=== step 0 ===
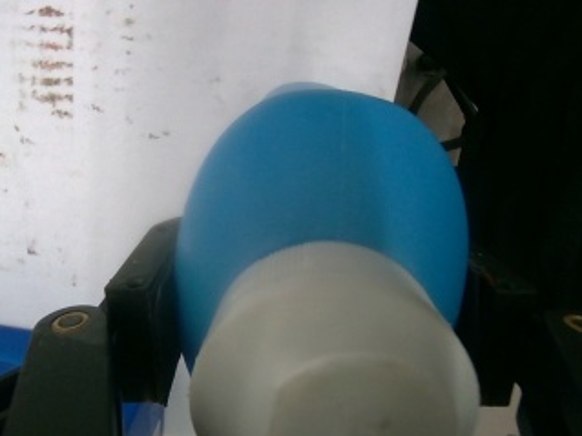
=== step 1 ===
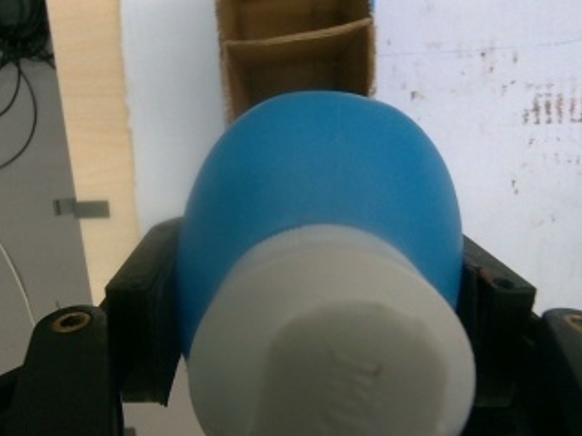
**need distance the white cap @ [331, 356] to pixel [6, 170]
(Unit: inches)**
56.3 in

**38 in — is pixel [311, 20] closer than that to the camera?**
yep

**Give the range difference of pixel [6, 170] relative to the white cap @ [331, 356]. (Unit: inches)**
43.5 in

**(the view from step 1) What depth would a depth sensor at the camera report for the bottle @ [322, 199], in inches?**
3.0 in

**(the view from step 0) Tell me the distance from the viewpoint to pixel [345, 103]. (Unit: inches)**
3.5 in

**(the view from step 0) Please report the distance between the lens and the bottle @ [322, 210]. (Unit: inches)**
3.0 in

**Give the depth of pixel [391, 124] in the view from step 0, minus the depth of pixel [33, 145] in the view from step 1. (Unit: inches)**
-41.5 in

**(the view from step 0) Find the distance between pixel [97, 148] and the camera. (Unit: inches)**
11.7 in

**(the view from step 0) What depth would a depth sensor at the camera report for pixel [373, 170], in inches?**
3.3 in

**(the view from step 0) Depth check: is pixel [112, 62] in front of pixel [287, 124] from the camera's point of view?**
nope

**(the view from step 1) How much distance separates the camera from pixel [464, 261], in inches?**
3.6 in

